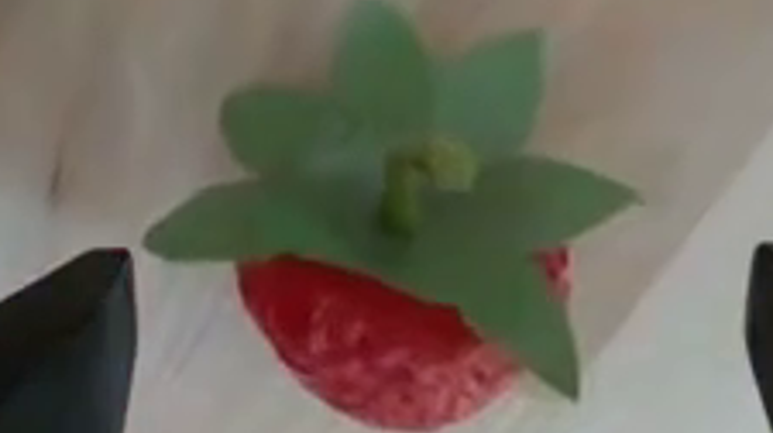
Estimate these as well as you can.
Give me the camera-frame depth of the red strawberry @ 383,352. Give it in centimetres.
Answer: 10.0
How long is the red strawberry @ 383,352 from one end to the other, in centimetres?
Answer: 2.5
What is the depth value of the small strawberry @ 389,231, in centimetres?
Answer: 10.1
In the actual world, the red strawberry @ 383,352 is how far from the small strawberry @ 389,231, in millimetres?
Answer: 11
